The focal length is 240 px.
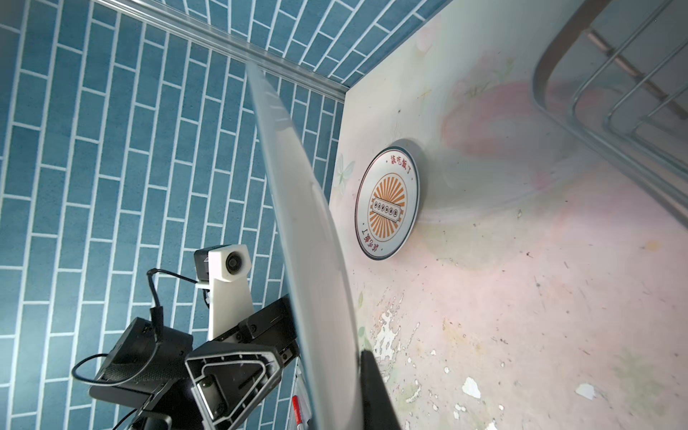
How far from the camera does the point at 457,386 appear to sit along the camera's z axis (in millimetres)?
271

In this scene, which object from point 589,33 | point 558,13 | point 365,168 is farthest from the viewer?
point 365,168

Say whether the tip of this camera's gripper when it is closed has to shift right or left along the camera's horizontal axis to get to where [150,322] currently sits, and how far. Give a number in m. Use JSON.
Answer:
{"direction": "left", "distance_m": 0.201}

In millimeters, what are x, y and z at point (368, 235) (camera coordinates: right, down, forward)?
(37, 19, 455)

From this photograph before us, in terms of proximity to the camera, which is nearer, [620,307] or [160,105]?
[620,307]

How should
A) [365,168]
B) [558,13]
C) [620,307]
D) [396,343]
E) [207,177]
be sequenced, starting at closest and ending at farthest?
[620,307]
[558,13]
[396,343]
[365,168]
[207,177]

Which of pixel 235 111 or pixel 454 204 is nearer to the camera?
pixel 454 204

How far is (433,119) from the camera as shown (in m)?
0.354

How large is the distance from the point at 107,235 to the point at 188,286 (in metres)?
0.189

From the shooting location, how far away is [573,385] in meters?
0.185

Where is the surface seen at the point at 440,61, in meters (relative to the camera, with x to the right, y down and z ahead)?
(0.133, -0.225, 0.355)

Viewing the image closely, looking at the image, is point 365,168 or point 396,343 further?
point 365,168

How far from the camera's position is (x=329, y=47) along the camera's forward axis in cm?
55.1

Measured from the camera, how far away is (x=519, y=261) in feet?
0.753

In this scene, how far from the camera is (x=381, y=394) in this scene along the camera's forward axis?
7.1cm

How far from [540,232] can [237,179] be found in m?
0.624

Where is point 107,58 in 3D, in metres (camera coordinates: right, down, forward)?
(-0.495, -0.320, 0.497)

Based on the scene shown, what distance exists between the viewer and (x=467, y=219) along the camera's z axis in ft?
0.933

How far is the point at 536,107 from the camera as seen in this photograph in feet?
0.764

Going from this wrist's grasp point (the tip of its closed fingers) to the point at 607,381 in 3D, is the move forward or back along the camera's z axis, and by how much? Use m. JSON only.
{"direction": "forward", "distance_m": 0.076}

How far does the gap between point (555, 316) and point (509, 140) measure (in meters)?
0.162

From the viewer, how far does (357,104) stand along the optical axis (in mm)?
589

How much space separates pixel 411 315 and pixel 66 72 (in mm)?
765

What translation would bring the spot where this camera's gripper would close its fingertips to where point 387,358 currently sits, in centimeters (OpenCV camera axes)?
(6.1, 14.6, 28.7)

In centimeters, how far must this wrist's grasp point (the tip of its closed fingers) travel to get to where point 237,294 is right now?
17.4

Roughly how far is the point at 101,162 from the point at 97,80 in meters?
0.154

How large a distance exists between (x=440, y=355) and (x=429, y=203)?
182mm
